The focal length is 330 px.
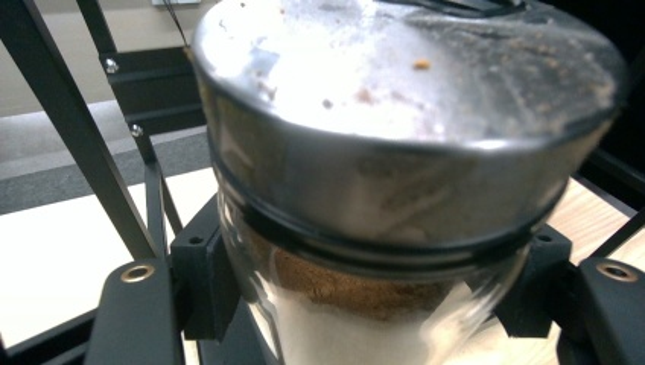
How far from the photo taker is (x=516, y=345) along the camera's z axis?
1.000ft

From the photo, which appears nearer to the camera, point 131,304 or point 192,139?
point 131,304

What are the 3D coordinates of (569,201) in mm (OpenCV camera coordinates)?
(325, 25, 431)

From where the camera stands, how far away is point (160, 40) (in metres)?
1.303

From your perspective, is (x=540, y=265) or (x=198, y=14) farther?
(x=198, y=14)

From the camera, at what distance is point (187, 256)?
0.072 metres

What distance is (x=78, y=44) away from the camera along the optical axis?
47.65 inches

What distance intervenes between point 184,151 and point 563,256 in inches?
63.40

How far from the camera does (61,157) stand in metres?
1.479

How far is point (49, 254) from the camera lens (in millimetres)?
373

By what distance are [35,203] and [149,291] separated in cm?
163.2

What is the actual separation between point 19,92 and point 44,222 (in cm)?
122.2

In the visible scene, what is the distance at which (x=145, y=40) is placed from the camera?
128.4 cm

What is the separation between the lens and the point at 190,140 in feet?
5.179

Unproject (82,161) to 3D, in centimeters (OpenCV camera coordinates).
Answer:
(-10.7, -0.9, 14.6)

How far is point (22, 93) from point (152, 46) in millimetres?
510

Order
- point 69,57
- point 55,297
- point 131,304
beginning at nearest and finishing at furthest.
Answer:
point 131,304
point 55,297
point 69,57
